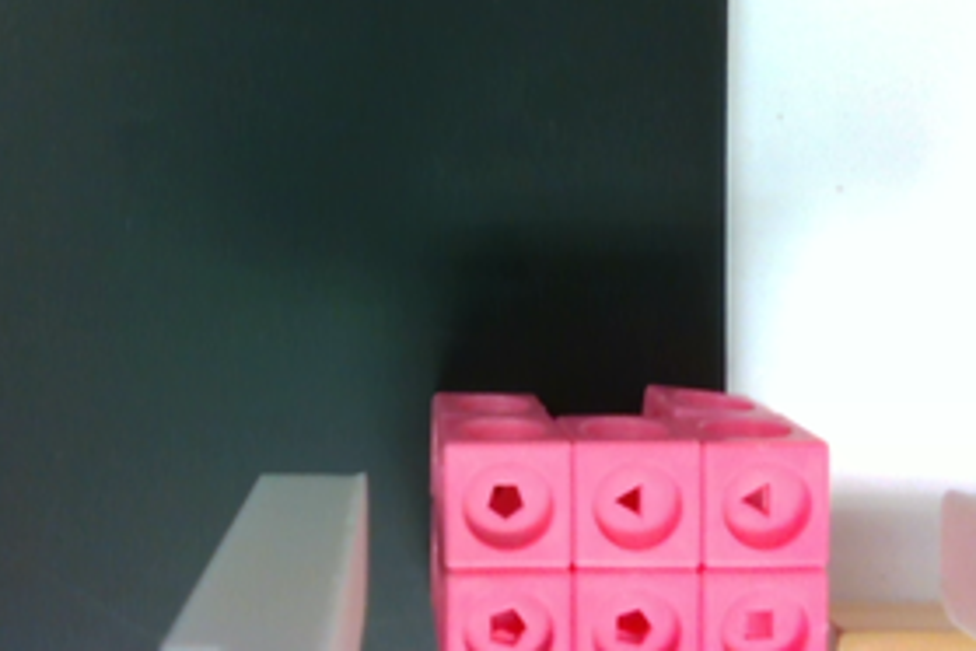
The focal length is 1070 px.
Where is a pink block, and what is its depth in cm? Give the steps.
Location: (634, 474)
Edges: (629, 418), (629, 565)
Size in the image = 565 - 418 = 147 px
Physical size: about 2.3 cm
Depth = focal length * physical size / size in the image = 1070 * 2.3 / 147 = 16.7 cm
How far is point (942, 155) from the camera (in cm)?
20.4
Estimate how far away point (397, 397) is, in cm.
20.2
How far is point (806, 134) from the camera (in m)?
0.203
